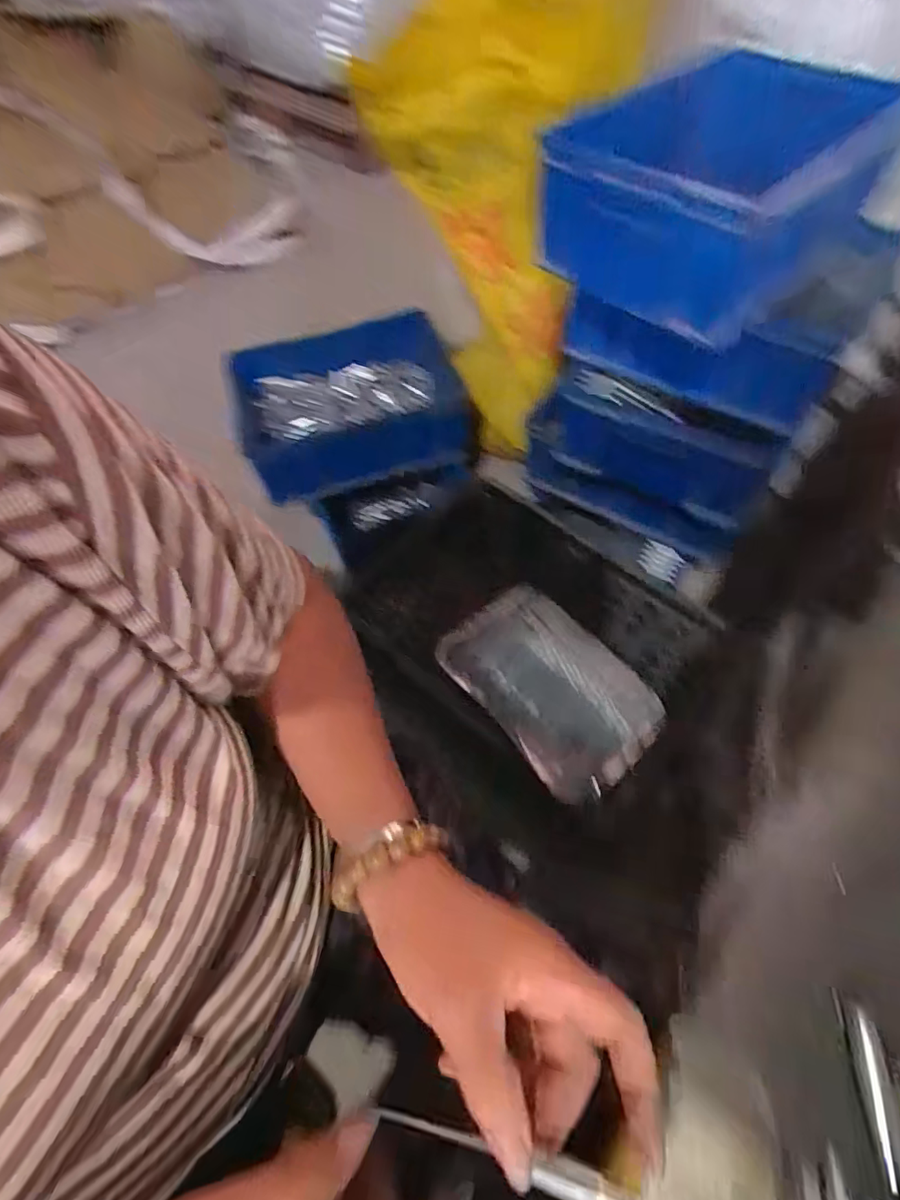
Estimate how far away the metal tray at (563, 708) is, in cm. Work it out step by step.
Edge pixels: (483, 606), (628, 771)
True size ≈ 27.5 cm
Size in the image = √((628 − 483)² + (771 − 606)²) = 220 px
Focal length ≈ 530 px
Distance from the camera = focal length × true size / size in the image = 530 × 27.5 / 220 = 66.2 cm
